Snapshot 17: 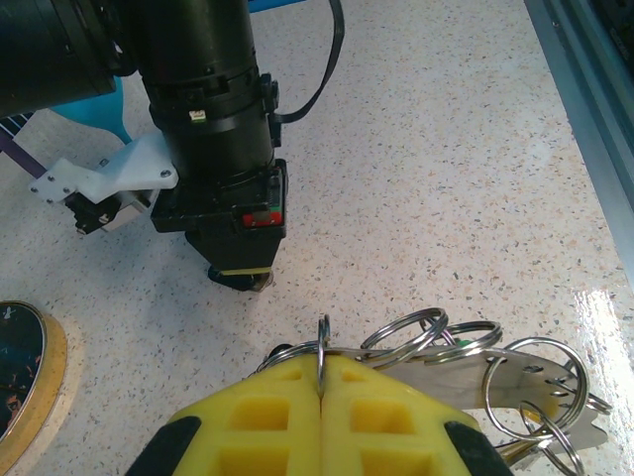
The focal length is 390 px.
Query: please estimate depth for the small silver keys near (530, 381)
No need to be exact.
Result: 121 mm
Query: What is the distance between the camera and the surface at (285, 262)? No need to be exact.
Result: 301 mm
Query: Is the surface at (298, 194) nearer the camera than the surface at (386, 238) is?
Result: no
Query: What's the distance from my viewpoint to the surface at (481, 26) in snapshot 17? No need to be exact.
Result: 411 mm
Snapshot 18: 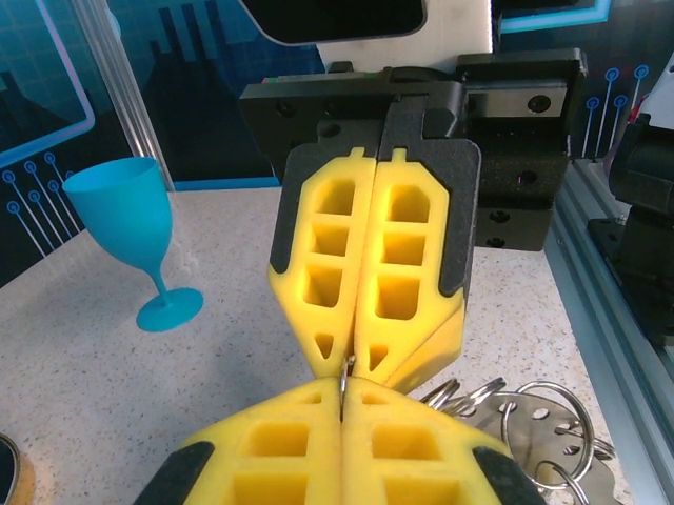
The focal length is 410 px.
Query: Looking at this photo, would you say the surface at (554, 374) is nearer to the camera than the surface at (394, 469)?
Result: no
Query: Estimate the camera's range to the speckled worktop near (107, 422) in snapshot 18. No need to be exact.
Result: 343 mm
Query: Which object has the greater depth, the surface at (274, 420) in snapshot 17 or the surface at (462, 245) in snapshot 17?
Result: the surface at (462, 245) in snapshot 17
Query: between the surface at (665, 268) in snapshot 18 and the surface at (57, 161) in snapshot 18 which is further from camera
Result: the surface at (57, 161) in snapshot 18
